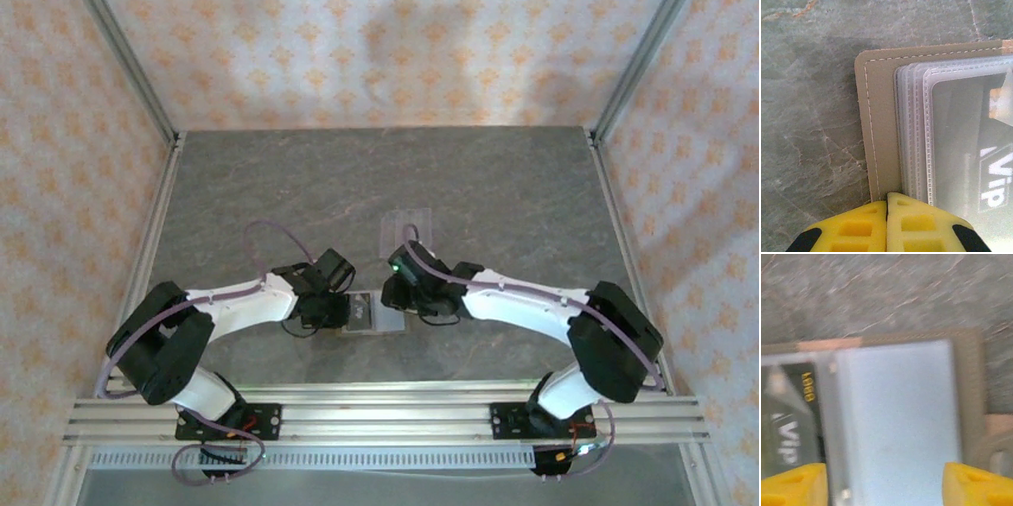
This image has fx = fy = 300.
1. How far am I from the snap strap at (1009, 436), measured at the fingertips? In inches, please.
The snap strap at (1009, 436) lies roughly 2.7 inches from the fingertips.
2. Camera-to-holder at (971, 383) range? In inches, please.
Relative to the camera, the holder at (971, 383) sits at a depth of 5.4 inches.
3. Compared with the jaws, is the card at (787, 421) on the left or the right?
With the gripper as reference, the card at (787, 421) sits to the left.
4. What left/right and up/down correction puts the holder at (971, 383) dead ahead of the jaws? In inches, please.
In its own frame, the gripper should go toward the holder at (971, 383) by 1.6 inches to the right and 0.2 inches up.
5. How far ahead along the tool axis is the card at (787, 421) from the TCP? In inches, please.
Only counting the approach direction, the card at (787, 421) is forward of the fingertip plane by 2.9 inches.
